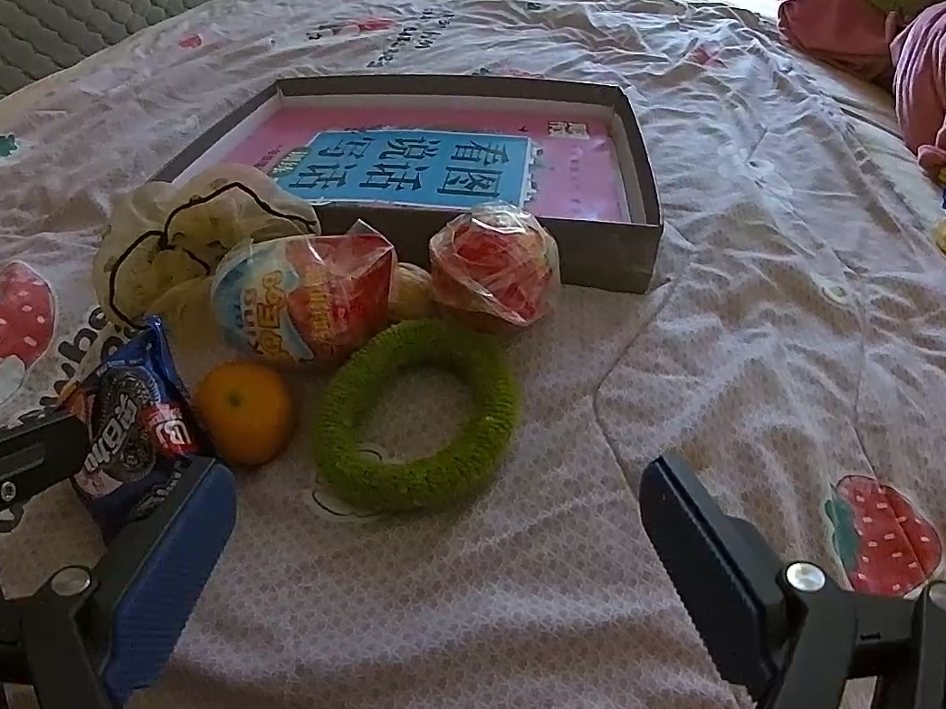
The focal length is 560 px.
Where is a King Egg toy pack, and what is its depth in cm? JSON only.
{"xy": [303, 302], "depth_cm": 19.7}
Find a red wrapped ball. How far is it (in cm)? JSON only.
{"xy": [493, 266], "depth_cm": 20.2}
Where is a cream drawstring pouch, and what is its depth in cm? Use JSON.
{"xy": [176, 239], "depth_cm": 24.2}
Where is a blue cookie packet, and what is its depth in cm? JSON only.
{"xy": [131, 420], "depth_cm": 16.5}
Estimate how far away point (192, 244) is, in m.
0.246
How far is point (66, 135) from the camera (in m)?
0.448
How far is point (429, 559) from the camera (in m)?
0.166
